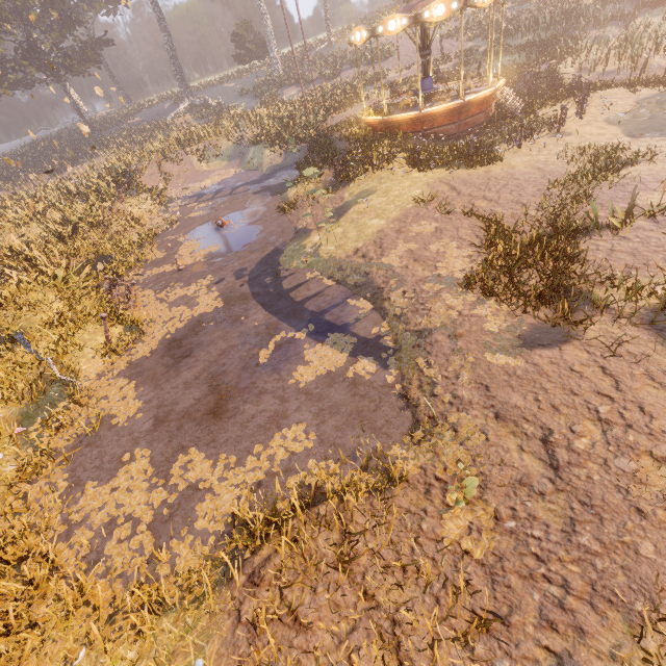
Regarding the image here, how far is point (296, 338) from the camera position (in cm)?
838

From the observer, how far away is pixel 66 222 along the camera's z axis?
17938mm

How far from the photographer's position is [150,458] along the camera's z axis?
6.64 metres

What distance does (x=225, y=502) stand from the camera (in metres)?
5.56

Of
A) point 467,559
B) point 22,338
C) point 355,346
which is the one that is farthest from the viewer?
point 22,338

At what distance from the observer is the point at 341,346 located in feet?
25.5

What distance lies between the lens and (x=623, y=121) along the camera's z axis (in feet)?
42.7

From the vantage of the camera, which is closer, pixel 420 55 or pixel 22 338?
pixel 22 338

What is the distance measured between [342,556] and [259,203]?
55.6 feet

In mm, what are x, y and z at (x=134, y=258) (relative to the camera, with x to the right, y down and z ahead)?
(-9358, -3512, 15719)

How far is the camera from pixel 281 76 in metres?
43.8

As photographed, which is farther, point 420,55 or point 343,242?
point 420,55

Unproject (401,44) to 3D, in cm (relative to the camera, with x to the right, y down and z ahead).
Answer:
(784, -3320, 3828)

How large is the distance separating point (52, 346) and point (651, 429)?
44.9ft

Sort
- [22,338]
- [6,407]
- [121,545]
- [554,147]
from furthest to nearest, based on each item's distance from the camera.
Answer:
[554,147]
[22,338]
[6,407]
[121,545]

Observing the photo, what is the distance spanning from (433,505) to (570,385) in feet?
9.22

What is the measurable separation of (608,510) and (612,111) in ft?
57.6

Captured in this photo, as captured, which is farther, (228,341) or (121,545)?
(228,341)

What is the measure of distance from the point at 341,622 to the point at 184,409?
5.39 meters

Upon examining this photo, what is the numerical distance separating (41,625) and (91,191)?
937 inches

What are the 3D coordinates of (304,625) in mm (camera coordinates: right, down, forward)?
(-317, 3247, 3691)

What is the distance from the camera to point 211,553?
497 cm

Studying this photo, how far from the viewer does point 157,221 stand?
1809 centimetres
